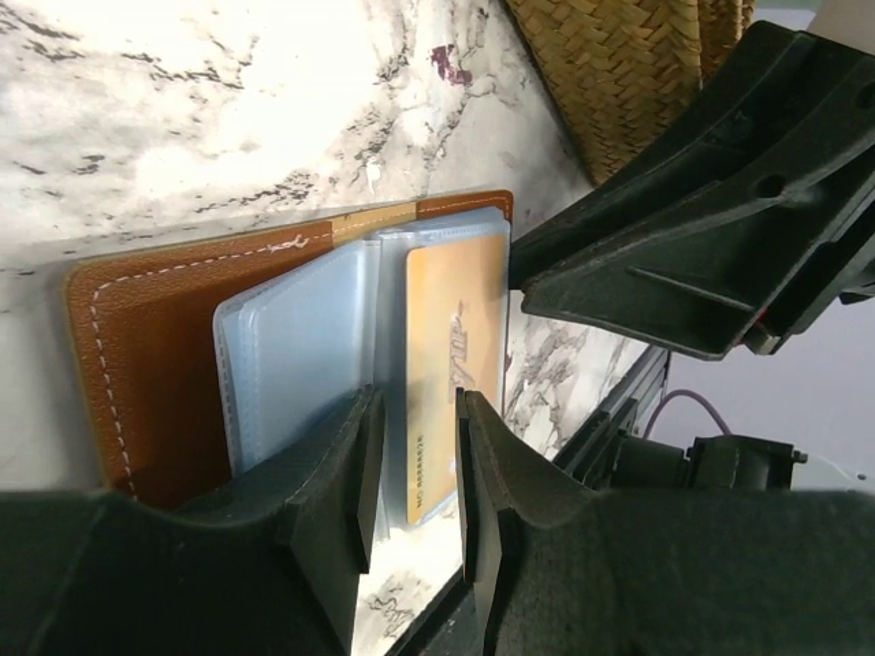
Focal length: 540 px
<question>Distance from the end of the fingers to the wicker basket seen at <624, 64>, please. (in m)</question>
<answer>About 0.144 metres straight-line.</answer>
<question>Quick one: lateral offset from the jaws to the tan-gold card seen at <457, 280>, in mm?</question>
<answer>Approximately 11 millimetres right.</answer>
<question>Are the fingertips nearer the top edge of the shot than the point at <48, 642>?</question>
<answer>Yes.</answer>
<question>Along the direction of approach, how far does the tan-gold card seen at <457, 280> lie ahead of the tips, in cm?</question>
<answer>Looks like 3.5 centimetres.</answer>
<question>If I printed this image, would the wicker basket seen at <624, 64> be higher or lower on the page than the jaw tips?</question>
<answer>In the image, the wicker basket seen at <624, 64> appears higher than the jaw tips.</answer>
